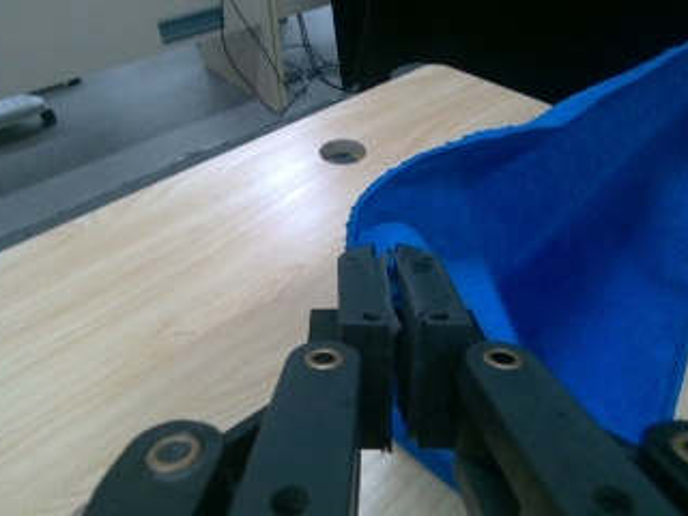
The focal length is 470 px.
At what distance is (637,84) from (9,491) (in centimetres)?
36.8

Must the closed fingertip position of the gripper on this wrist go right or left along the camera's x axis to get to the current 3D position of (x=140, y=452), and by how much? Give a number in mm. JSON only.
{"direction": "left", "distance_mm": 32}

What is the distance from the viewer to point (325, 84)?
6.364ft

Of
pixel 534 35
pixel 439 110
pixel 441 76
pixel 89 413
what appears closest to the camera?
pixel 89 413

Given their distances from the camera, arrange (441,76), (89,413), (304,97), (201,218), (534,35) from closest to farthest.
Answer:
1. (89,413)
2. (201,218)
3. (441,76)
4. (534,35)
5. (304,97)

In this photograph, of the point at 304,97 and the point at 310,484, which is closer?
the point at 310,484

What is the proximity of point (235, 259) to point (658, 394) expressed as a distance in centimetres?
29.4

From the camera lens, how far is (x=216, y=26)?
58.41 inches

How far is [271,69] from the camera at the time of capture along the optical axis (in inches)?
66.65

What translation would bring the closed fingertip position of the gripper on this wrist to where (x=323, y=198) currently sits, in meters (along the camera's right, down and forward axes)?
(-0.027, -0.063, 0.323)

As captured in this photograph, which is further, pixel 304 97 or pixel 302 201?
pixel 304 97

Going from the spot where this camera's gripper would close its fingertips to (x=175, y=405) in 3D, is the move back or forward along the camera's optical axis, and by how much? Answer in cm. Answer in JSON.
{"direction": "forward", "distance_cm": 17.6}

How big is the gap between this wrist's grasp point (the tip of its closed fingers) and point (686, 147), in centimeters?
17.5

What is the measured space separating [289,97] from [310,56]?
344 mm

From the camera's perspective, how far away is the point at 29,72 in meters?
1.206

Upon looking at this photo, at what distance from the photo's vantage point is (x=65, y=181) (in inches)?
57.14

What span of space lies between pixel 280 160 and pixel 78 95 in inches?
70.85

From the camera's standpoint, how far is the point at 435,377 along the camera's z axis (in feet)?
0.246

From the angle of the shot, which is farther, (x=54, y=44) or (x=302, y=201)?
(x=54, y=44)

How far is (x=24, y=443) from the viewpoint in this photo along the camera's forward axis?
0.896 ft

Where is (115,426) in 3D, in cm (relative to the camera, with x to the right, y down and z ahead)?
(-13.9, 10.3, 28.1)

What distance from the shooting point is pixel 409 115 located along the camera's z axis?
1.795 ft

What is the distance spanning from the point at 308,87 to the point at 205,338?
1761 mm

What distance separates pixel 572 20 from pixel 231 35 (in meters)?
1.223

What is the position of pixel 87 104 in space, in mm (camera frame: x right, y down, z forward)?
(-1008, -603, 1806)

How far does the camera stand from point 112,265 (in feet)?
1.239

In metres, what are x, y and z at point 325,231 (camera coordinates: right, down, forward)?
(-0.016, -0.023, 0.404)
